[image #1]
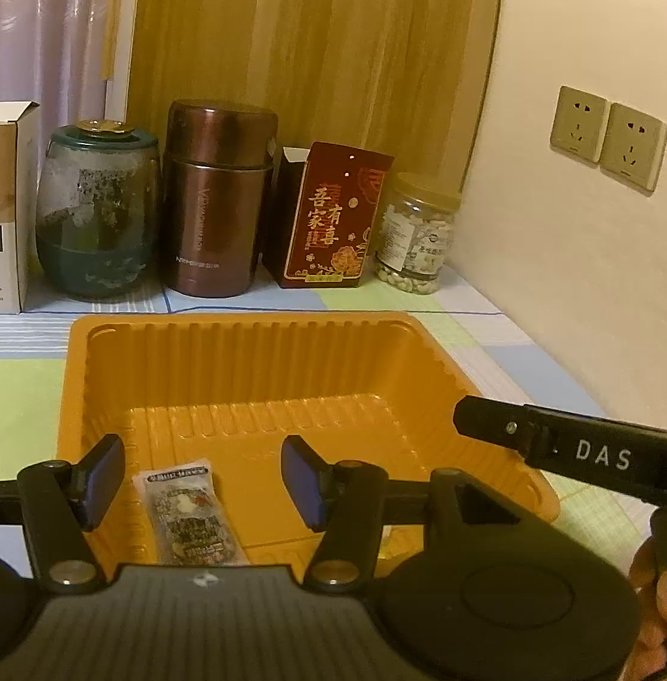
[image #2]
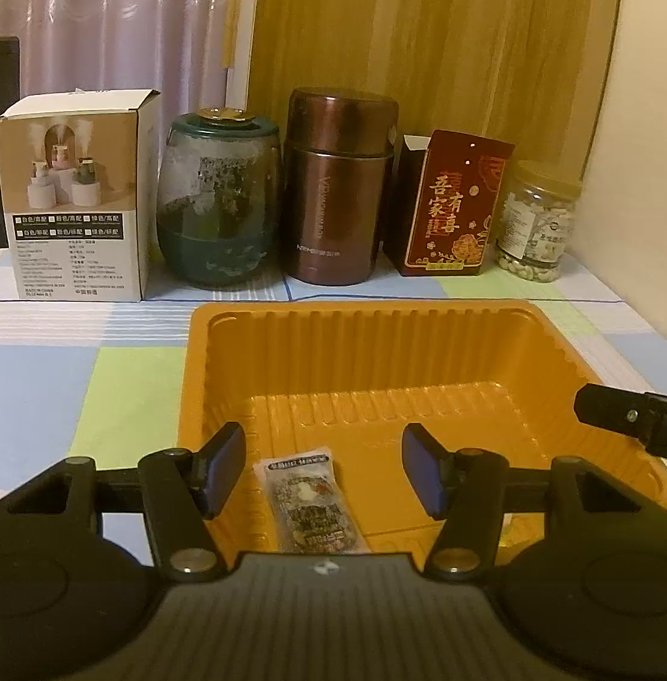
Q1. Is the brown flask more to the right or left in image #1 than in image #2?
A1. left

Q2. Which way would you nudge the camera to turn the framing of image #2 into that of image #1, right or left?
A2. right

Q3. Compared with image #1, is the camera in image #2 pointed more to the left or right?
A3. left

